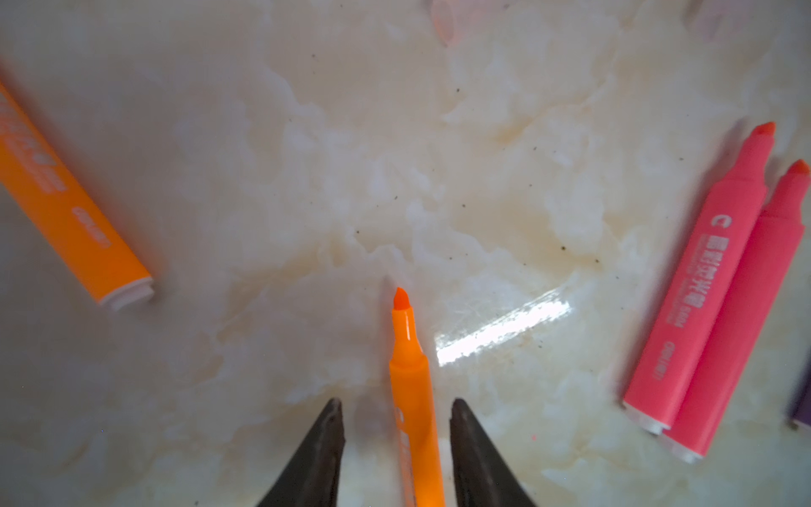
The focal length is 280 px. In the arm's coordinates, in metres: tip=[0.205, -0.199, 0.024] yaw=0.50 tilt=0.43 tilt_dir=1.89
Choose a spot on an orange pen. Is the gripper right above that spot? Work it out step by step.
Orange pen: pixel (412, 395)
Spot straight below the gripper: (389, 398)
Gap right in the image ~ 0.008 m
Gap up in the image ~ 0.002 m
Image right, in the arm's axes = (cos(yaw), sin(yaw)) = (cos(0.50), sin(0.50)) = (0.878, 0.479)
Image up, in the arm's axes = (-sin(yaw), cos(yaw)) = (-0.479, 0.878)
Move = gap right * image right + gap up * image up = 0.008 * (0.878, 0.479) + 0.002 * (-0.479, 0.878) = (0.006, 0.006) m
Goal = tip + move = (0.205, -0.199) + (0.006, 0.006) = (0.211, -0.193) m
Distance to move = sqrt(0.006**2 + 0.006**2) = 0.008 m
Lined up (within 0.02 m)? 0.008 < 0.02, so yes
